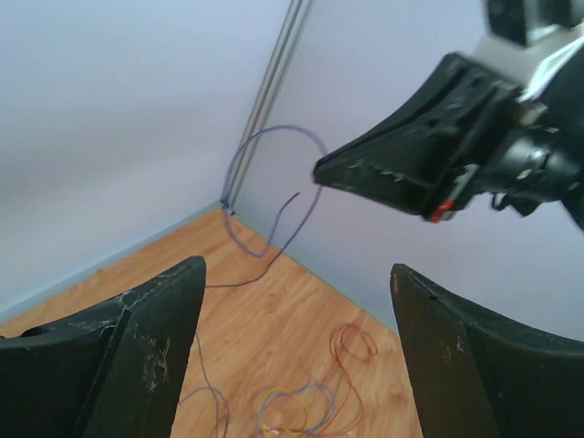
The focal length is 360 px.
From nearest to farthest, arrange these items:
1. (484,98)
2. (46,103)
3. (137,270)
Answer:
(484,98) → (46,103) → (137,270)

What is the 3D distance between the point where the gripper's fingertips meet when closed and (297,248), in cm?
82.2

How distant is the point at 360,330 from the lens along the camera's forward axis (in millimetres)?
802

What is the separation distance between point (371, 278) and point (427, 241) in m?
0.175

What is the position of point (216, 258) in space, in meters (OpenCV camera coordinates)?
(-0.181, 0.081, 0.796)

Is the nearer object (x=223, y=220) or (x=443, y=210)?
(x=443, y=210)

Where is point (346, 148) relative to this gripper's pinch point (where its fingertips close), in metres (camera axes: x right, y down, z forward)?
(0.033, -0.067, 0.085)

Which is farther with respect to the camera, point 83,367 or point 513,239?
point 513,239

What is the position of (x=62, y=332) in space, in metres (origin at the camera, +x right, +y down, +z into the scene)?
(-0.048, 0.022, 0.072)

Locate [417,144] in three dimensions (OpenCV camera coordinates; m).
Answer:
(0.078, -0.051, 0.232)

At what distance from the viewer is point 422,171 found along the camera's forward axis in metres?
0.244

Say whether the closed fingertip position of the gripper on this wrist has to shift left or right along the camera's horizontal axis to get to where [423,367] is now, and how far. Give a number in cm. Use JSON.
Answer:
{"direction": "right", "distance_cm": 3.9}

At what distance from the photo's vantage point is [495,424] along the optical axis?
0.232ft

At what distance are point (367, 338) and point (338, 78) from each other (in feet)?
1.878

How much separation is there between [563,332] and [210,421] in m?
0.729

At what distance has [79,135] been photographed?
47.5 centimetres

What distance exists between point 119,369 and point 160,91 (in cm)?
55.8

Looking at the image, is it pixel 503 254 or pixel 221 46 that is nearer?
pixel 221 46

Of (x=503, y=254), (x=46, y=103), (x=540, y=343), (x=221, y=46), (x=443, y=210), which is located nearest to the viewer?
(x=540, y=343)

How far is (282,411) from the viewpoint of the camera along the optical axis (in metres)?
0.587

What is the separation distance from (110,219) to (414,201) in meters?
0.564

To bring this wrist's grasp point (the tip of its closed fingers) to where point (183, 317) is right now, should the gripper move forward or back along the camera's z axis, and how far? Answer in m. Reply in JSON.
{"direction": "back", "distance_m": 0.025}

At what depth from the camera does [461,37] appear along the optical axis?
2.100ft

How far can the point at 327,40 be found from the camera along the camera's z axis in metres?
0.745

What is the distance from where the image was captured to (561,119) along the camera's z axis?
24.8 cm

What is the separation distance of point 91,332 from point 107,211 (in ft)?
2.005

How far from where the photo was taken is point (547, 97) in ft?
0.834
